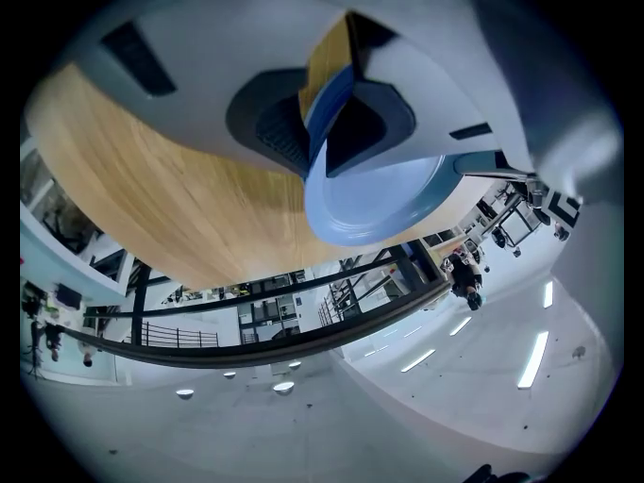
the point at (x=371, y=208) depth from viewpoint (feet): 0.7
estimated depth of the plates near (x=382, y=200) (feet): 0.6
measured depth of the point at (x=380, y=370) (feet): 10.9
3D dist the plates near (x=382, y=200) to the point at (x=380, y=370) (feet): 17.5
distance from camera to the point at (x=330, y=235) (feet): 0.6
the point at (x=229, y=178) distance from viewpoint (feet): 0.5
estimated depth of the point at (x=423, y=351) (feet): 11.0
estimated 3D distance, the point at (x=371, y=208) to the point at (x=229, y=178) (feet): 0.7
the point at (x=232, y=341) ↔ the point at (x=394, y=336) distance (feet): 22.1
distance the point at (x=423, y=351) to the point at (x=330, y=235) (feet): 19.1
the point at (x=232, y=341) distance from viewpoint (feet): 17.2
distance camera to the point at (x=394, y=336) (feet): 13.0
